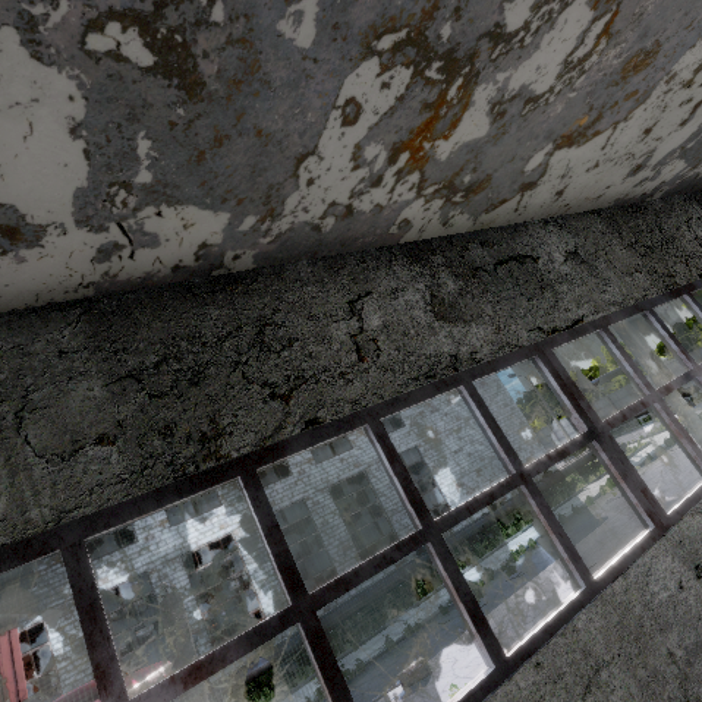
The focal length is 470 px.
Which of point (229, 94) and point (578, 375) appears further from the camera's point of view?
point (578, 375)

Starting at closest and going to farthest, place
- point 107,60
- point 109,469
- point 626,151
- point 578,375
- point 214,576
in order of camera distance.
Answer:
point 107,60 < point 109,469 < point 626,151 < point 214,576 < point 578,375

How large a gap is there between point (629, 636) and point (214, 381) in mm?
4456

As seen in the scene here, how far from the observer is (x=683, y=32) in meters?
4.89

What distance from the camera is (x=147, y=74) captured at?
2.69m

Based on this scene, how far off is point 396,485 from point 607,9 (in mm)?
4520

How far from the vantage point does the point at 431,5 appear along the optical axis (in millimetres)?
3197

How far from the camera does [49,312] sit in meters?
3.87

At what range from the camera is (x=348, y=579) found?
12.3 feet

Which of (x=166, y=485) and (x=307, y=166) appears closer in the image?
(x=166, y=485)

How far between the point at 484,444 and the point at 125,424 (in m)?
33.7

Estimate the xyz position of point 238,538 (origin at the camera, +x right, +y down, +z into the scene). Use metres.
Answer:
(-6.20, 10.27, 25.41)

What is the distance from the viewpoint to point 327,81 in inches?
131

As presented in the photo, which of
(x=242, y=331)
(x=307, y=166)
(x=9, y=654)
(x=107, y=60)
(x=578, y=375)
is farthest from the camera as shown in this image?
(x=578, y=375)

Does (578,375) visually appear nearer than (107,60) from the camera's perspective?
No

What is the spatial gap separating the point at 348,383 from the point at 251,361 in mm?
963

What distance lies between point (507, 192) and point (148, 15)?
4806mm

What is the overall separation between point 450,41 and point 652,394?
5.18m

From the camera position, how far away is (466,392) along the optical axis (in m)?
5.17

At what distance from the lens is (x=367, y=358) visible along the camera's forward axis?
485 centimetres

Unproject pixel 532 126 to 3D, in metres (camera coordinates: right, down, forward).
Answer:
(1.93, -2.39, 5.06)

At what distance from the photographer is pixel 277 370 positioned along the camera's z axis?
440 centimetres

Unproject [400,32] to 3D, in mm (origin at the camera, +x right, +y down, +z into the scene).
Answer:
(339, -2196, 3269)
